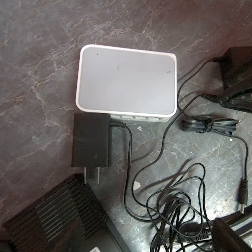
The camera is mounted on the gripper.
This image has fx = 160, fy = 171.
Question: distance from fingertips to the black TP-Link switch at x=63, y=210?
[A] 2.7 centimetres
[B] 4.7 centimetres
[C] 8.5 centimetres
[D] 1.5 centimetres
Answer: C

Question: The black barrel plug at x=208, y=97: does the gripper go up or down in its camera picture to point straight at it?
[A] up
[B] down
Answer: A

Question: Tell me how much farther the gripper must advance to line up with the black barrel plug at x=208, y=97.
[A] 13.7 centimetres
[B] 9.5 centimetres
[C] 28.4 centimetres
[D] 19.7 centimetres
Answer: A

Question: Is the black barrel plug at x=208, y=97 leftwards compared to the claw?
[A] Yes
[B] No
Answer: B

